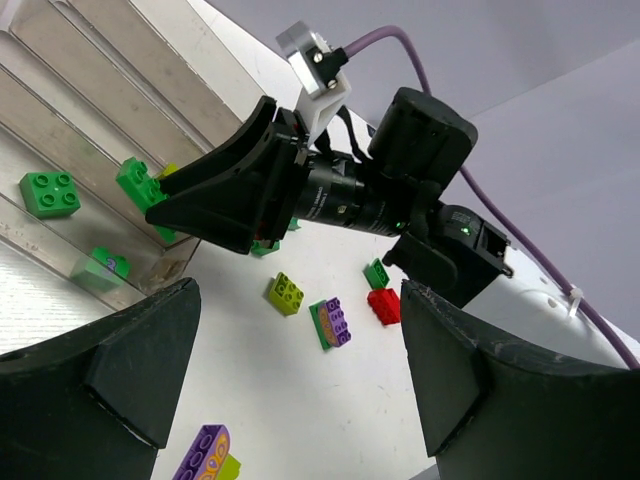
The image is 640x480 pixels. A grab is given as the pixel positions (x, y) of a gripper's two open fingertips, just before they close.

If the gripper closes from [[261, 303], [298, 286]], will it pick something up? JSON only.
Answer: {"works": true}

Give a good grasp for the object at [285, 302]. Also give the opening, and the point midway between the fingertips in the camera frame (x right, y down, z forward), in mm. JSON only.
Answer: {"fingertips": [[267, 264], [294, 326]], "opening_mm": 87, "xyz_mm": [-40, 66, 500]}

